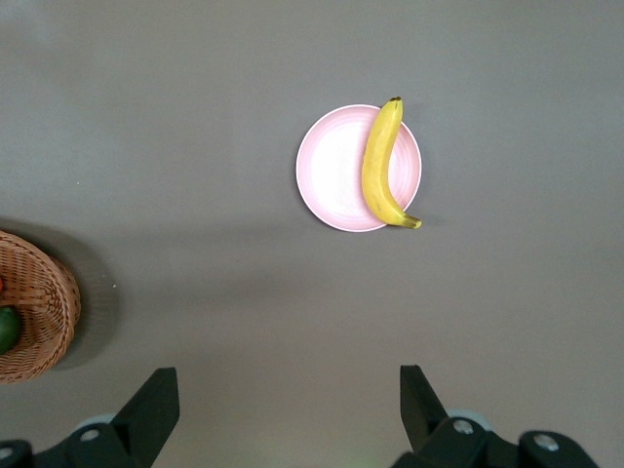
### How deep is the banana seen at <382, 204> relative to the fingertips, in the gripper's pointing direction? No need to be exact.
42 centimetres.

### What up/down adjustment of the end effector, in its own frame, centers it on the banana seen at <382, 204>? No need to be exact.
Up 6 centimetres.

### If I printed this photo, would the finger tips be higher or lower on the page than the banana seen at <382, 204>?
Lower.

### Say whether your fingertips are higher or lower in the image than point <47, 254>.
Lower.

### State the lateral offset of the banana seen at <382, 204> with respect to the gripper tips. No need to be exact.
Right 12 centimetres.

